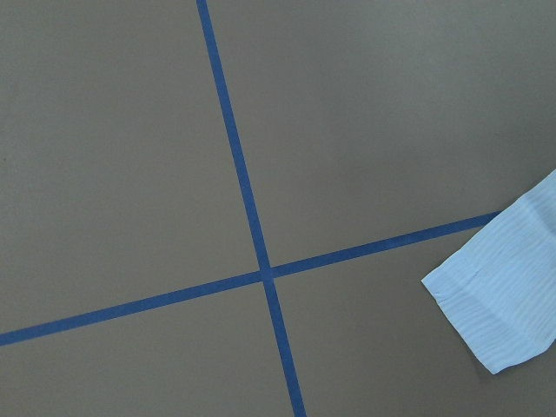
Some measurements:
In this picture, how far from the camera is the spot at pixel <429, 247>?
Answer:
It's about 38.0 centimetres away.
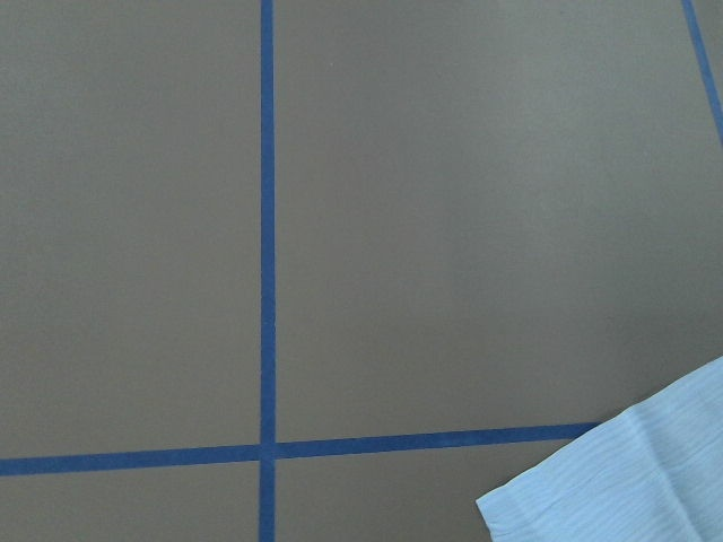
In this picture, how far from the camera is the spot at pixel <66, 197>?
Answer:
It's about 32.6 centimetres away.
